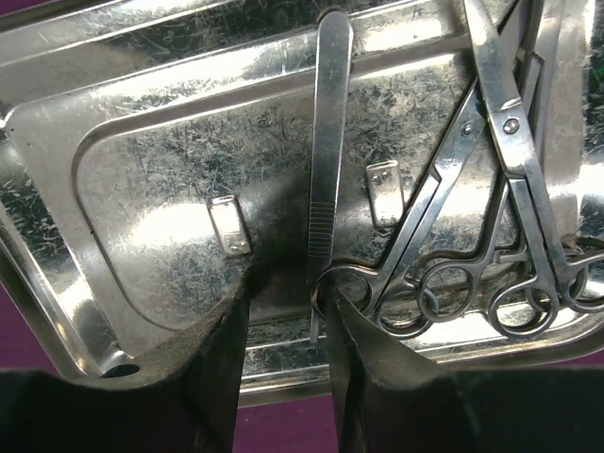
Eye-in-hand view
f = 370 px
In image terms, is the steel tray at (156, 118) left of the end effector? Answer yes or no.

yes

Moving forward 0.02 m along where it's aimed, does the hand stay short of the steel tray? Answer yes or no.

yes

